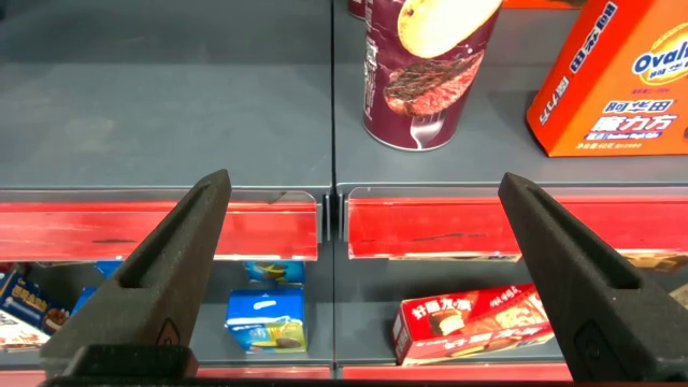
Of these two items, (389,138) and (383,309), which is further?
(383,309)

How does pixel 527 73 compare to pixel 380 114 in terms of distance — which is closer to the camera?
pixel 380 114

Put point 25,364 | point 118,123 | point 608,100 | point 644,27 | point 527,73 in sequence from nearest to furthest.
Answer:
point 644,27
point 608,100
point 118,123
point 527,73
point 25,364

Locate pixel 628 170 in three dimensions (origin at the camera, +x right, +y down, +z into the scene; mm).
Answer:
(185, -15, 224)

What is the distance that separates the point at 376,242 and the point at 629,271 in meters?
0.148

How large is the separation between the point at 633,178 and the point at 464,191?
4.32 inches

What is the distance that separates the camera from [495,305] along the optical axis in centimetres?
47.2

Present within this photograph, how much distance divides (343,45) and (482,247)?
0.210 metres

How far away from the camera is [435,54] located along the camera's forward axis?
182 mm

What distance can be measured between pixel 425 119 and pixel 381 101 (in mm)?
29

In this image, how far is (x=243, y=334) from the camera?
47.0 cm

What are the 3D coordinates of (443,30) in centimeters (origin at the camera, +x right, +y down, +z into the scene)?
(5.0, -8.0, 17.1)

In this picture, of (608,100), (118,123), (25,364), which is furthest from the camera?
(25,364)

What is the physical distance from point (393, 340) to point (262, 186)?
410 mm

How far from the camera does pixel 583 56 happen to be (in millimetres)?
194

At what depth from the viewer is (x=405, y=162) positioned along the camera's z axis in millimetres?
228

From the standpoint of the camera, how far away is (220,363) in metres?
0.529

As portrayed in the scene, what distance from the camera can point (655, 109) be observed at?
0.201 meters

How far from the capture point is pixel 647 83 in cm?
18.8

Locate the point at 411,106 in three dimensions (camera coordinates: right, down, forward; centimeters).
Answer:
(4.1, -5.2, 20.9)

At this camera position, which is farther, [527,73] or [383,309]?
[383,309]

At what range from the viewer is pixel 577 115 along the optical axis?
0.202 metres

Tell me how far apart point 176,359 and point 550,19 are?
42.2cm
